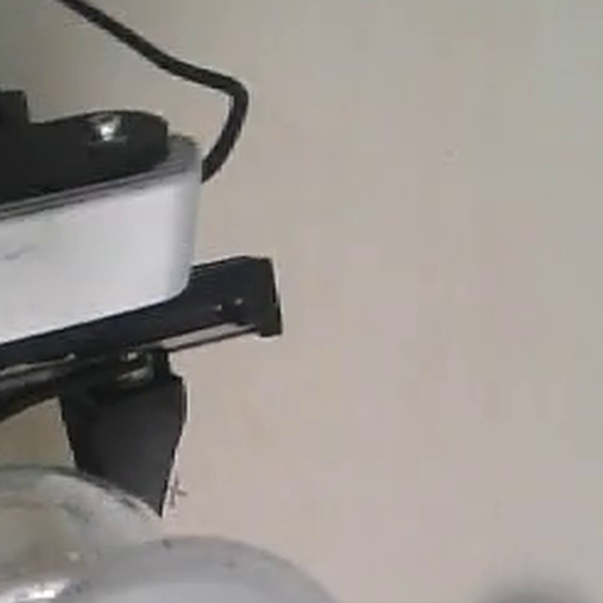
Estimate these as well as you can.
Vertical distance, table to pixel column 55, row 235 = 18 centimeters.
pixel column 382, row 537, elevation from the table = 0 centimeters.
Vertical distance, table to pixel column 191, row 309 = 9 centimeters.
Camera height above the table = 37 centimeters.
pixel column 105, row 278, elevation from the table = 17 centimeters.
